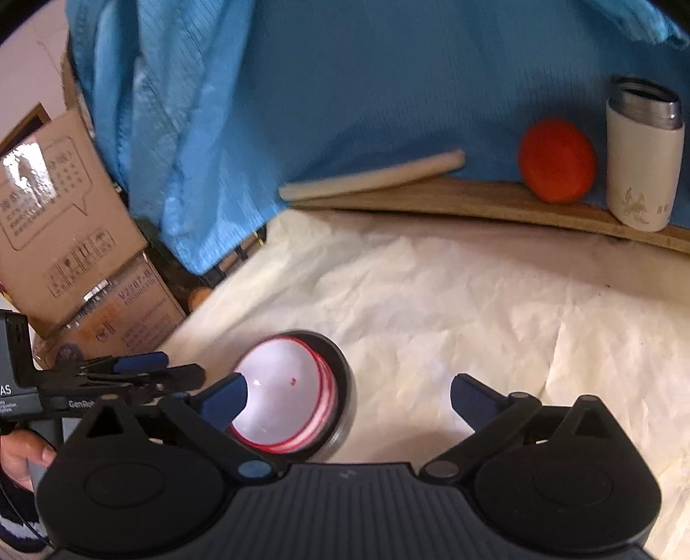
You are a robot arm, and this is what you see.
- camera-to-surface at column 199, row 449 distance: 61 millimeters.
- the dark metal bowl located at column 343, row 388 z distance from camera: 215 millimeters.
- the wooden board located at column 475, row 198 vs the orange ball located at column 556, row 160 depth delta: 76 millimeters.
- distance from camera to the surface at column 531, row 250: 270 millimeters.
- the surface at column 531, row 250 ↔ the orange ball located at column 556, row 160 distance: 101 millimeters.
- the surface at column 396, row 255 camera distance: 348 millimeters.
